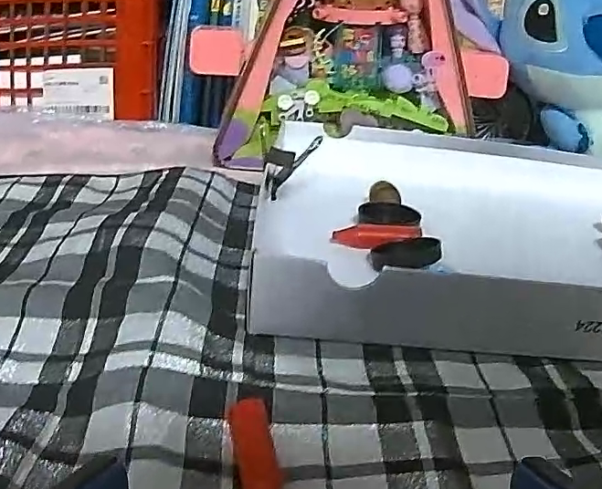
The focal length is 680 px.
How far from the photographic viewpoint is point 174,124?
52.0 cm

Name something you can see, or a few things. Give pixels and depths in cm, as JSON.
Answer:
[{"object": "pink triangular model", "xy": [354, 26], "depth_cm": 45.2}, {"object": "white shallow box", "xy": [546, 327], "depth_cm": 25.6}]

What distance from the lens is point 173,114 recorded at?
0.56m

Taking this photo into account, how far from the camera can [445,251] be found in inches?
13.72

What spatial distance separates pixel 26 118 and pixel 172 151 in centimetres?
13.7

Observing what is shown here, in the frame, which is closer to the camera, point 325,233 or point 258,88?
point 325,233

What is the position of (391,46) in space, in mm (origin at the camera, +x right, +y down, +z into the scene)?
(62, -139, 462)

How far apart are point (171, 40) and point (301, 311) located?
0.36m

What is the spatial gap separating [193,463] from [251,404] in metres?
0.03

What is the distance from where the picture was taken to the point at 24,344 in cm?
24.3

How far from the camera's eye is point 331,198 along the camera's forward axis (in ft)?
1.30

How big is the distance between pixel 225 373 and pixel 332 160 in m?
0.24

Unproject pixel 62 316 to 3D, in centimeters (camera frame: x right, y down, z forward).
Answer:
(-9.4, 2.7, 25.8)

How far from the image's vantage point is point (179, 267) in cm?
28.7

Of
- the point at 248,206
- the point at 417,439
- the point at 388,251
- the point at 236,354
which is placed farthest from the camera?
the point at 248,206

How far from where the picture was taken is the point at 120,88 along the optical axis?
52.5 cm

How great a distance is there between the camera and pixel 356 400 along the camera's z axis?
228mm

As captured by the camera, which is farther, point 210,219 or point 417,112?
point 417,112
